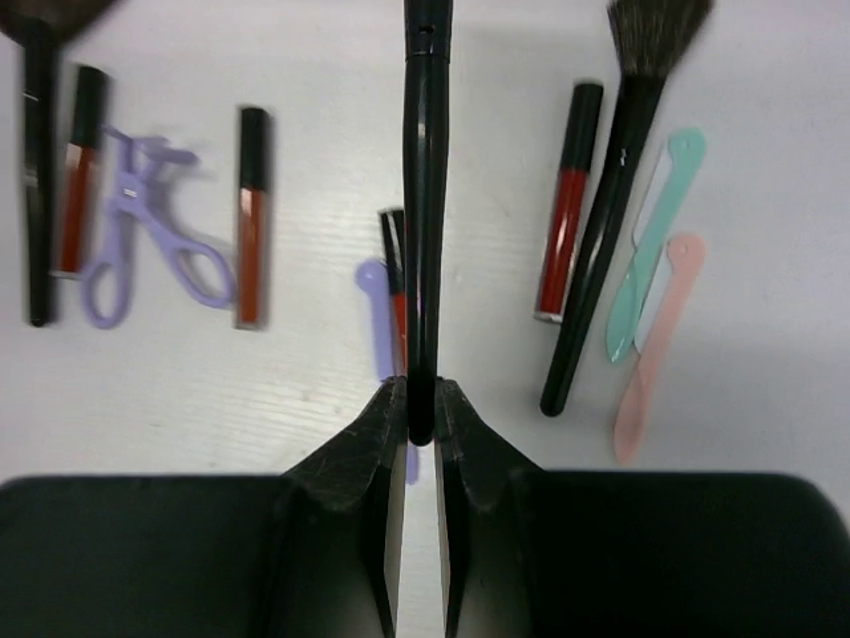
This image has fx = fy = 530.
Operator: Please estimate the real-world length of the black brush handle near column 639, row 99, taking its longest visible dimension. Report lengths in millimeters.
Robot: Approx. 151 mm.
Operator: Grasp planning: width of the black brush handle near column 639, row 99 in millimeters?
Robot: Approx. 15 mm.
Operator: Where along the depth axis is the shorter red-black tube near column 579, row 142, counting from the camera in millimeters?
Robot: Approx. 224 mm.
